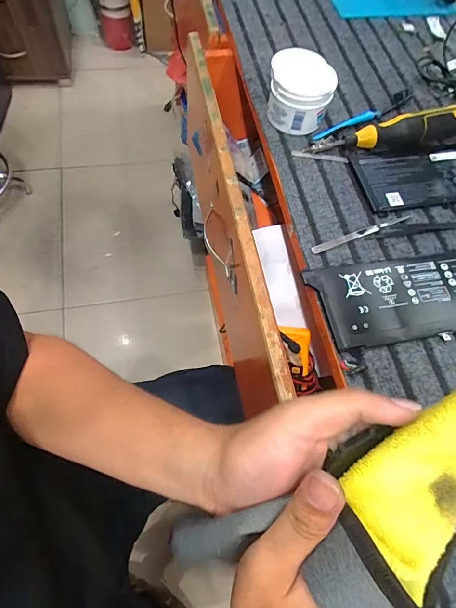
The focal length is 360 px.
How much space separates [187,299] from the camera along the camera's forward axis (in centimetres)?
121.9

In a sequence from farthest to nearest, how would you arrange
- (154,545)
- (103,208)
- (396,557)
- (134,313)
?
1. (103,208)
2. (134,313)
3. (154,545)
4. (396,557)

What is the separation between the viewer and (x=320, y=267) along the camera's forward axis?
0.384m

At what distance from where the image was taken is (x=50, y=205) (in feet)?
4.374

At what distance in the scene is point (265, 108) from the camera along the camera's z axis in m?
0.484

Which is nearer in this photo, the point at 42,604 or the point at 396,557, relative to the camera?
the point at 396,557

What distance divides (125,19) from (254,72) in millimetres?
1608

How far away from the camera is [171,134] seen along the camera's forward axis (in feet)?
4.964

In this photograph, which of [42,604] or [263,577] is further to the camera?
[42,604]

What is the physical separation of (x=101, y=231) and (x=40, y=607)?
3.908 ft

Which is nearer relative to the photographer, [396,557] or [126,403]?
[396,557]

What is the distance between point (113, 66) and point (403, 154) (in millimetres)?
1770

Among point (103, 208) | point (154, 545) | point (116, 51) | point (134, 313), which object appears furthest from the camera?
point (116, 51)

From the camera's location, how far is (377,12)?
0.620 m

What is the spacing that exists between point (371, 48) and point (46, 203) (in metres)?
1.185

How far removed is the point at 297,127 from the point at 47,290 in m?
1.026

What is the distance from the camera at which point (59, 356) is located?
1.013 ft

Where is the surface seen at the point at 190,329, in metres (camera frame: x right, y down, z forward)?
(-0.123, 0.083, 1.180)

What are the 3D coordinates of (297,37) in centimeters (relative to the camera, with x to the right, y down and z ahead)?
(10.5, -40.2, 55.3)

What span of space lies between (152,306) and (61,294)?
30.7cm

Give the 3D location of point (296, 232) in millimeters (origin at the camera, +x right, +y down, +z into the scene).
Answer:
(76, -79, 404)

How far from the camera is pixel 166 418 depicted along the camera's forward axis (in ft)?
0.789

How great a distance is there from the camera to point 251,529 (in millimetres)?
192
